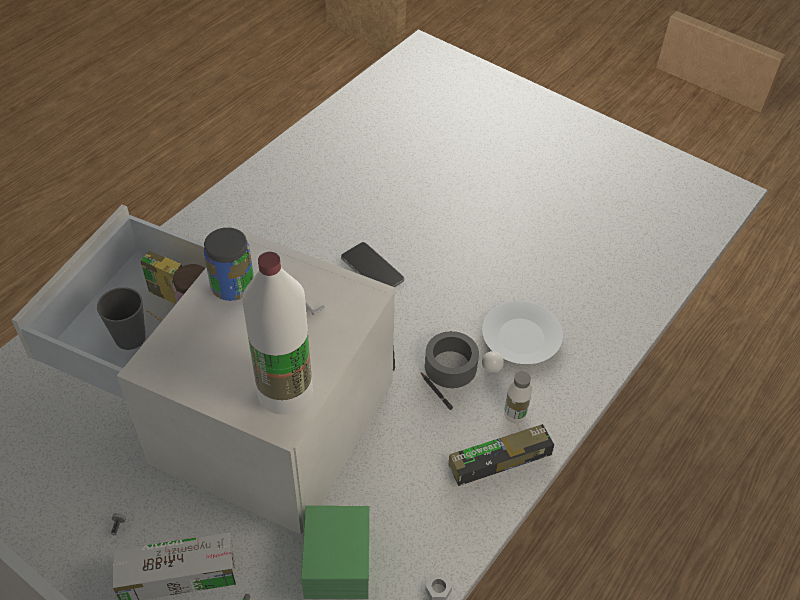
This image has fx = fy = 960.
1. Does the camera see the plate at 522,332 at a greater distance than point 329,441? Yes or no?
Yes
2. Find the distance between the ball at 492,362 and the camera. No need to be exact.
About 1.9 m
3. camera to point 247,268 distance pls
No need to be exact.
About 1.6 m
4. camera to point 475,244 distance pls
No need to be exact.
About 2.1 m
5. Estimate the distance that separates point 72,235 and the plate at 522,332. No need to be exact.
About 1.6 m
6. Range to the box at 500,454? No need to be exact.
About 1.7 m
